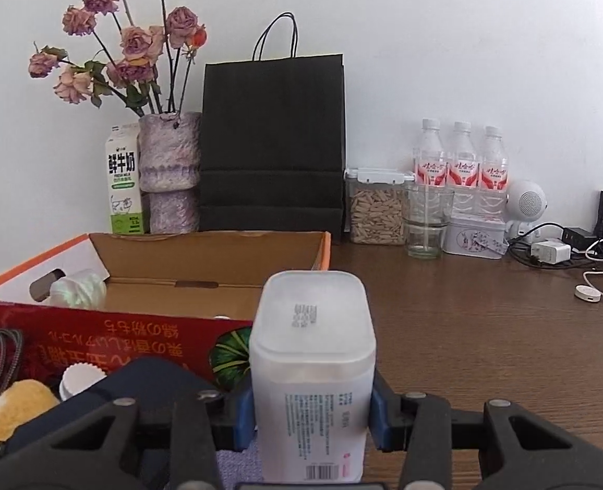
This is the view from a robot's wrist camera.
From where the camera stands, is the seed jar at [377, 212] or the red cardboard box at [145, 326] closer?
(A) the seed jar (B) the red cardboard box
B
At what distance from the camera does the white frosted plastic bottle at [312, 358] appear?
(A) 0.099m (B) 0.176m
A
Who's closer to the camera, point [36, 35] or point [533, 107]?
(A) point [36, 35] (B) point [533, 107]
B
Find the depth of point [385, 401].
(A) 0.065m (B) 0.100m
B
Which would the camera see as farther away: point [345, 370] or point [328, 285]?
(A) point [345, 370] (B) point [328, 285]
B
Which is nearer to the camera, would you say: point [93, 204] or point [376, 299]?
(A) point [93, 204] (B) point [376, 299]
B
